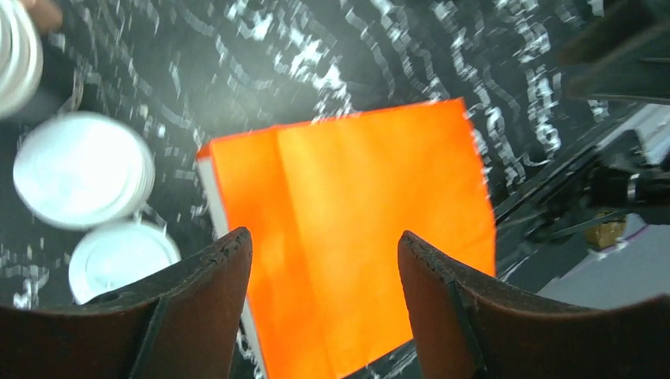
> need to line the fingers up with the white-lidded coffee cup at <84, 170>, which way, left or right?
Left
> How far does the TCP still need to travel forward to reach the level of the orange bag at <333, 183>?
About 0.100 meters
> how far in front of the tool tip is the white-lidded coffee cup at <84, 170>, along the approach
About 0.098 meters
